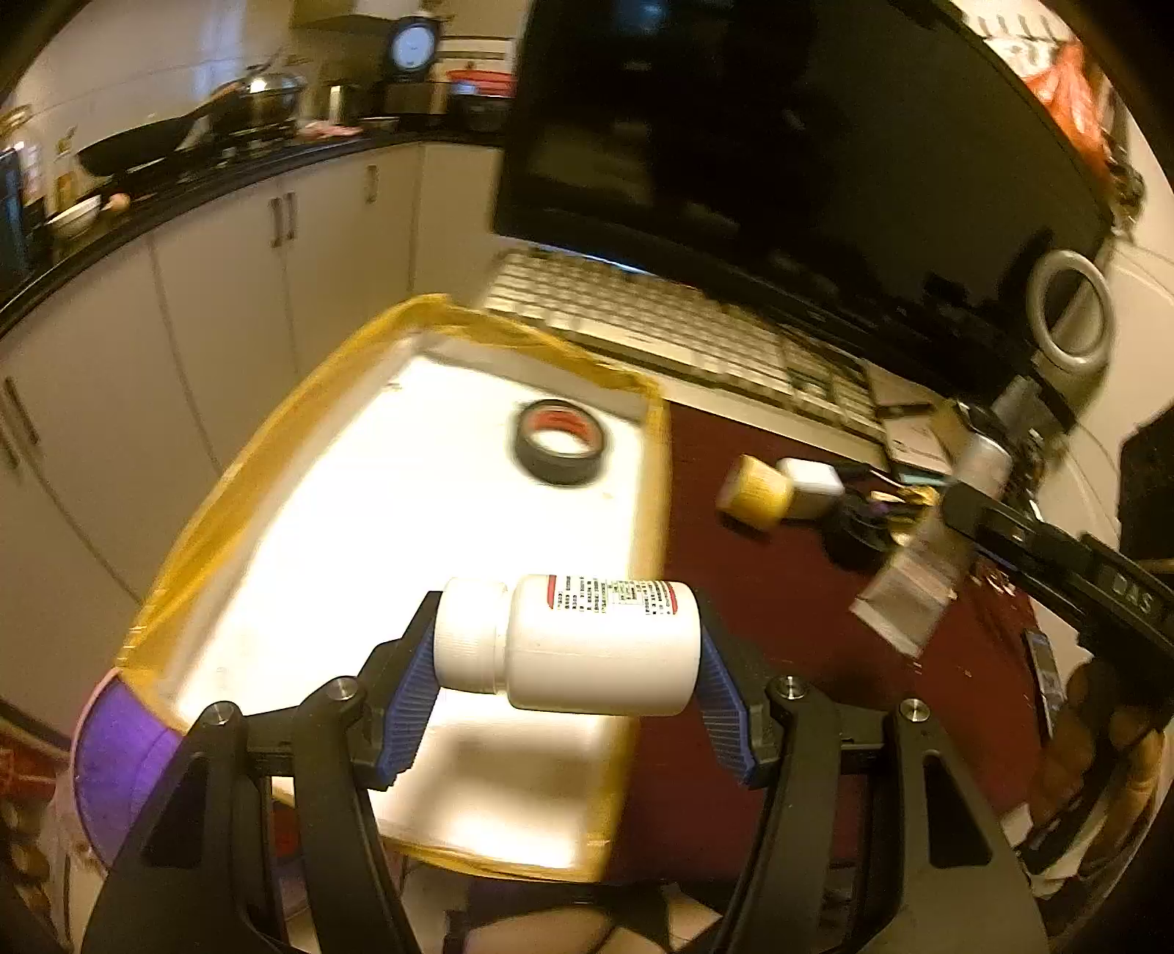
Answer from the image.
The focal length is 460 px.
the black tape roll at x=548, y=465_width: 0.053 meters
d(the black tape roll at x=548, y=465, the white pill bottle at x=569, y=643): 0.162 meters
